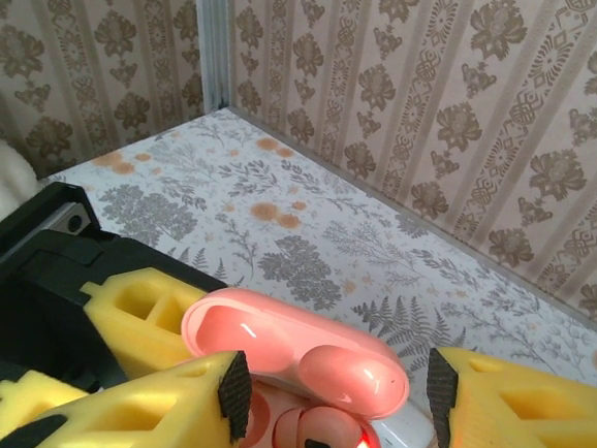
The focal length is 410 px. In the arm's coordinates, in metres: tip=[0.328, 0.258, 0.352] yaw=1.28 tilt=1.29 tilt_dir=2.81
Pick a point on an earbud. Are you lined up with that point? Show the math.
Earbud: at (317, 434)
Going straight down, the gripper lands at: (330, 398)
Error right in the picture ≈ -0.002 m
Error up in the picture ≈ -0.006 m
Picture right, in the arm's axes = (cos(yaw), sin(yaw)) = (cos(1.28), sin(1.28)) = (0.287, 0.958)
Picture up, in the arm's axes = (-sin(yaw), cos(yaw)) = (-0.958, 0.287)
Move = error right × picture right + error up × picture up = -0.002 × (0.287, 0.958) + (-0.006) × (-0.958, 0.287) = (0.005, -0.004) m
Target = tip + move = (0.328, 0.258) + (0.005, -0.004) = (0.333, 0.254) m
Length of the move = √(0.005² + (-0.004)²) = 0.006 m
Lined up (within 0.02 m)? 0.006 < 0.02, so yes
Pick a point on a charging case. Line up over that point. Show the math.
Charging case: at (304, 353)
Going straight down, the gripper lands at: (330, 398)
Error right in the picture ≈ -0.008 m
Error up in the picture ≈ 0.008 m
Picture right, in the arm's axes = (cos(yaw), sin(yaw)) = (cos(1.28), sin(1.28)) = (0.287, 0.958)
Picture up, in the arm's axes = (-sin(yaw), cos(yaw)) = (-0.958, 0.287)
Move = error right × picture right + error up × picture up = -0.008 × (0.287, 0.958) + 0.008 × (-0.958, 0.287) = (-0.010, -0.005) m
Target = tip + move = (0.328, 0.258) + (-0.010, -0.005) = (0.318, 0.253) m
Length of the move = √((-0.010)² + (-0.005)²) = 0.011 m
Lined up to begin with (within 0.02 m)? 0.011 < 0.02, so yes
